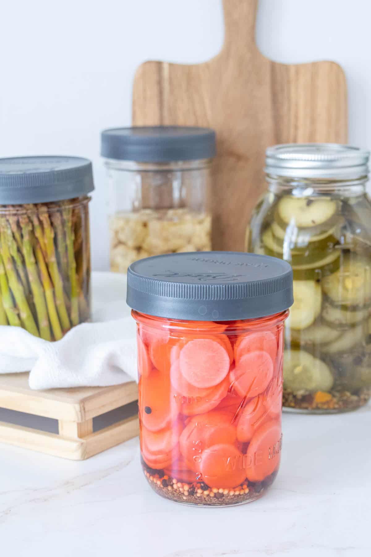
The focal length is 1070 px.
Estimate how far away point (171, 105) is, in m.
0.966
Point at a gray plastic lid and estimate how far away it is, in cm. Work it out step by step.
Position in the image: (210, 286)
Edges: (128, 286), (291, 286)
Size in pixels = 291 − 128 = 163 px
Physical size ≈ 9.5 cm
Distance from the camera = focal length × physical size / size in pixels = 1070 × 9.5 / 163 = 62.4 cm
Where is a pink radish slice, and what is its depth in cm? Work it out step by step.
Position in the image: (202, 401)
Edges: (179, 410), (228, 386)
Size in pixels = √((228 − 179)² + (410 − 386)²) = 55 px
Physical size ≈ 3.2 cm
Distance from the camera = focal length × physical size / size in pixels = 1070 × 3.2 / 55 = 62.3 cm
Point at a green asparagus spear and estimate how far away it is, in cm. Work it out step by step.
Position in the image: (35, 278)
Edges: (23, 215), (47, 339)
Size in pixels = √((47 − 23)² + (339 − 215)²) = 126 px
Physical size ≈ 9.2 cm
Distance from the camera = focal length × physical size / size in pixels = 1070 × 9.2 / 126 = 78.1 cm
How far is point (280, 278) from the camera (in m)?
0.622
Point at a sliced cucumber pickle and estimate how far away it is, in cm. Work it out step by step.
Position in the image: (298, 252)
Edges: (263, 245), (337, 253)
Size in pixels = √((337 − 263)² + (253 − 245)²) = 74 px
Physical size ≈ 5.2 cm
Distance from the camera = focal length × physical size / size in pixels = 1070 × 5.2 / 74 = 75.2 cm
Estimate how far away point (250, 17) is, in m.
0.924
